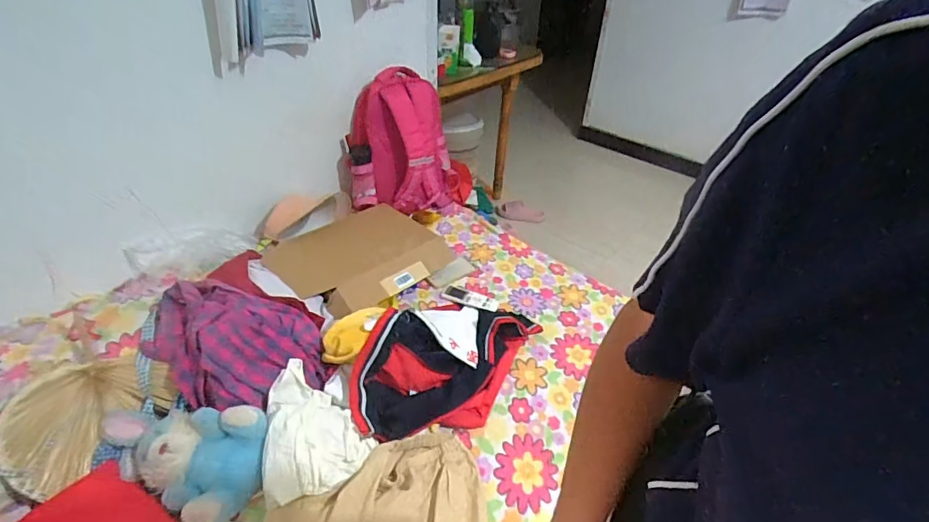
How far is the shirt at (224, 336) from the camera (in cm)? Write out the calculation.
Edge pixels: (139, 343), (322, 345)
Physical size ~ 37.1 cm
Size in the image = sqrt((322 - 139)**2 + (345 - 343)**2) = 183 px
Focal length ~ 480 px
Distance = focal length * physical size / size in the image = 480 * 37.1 / 183 = 97.3 cm
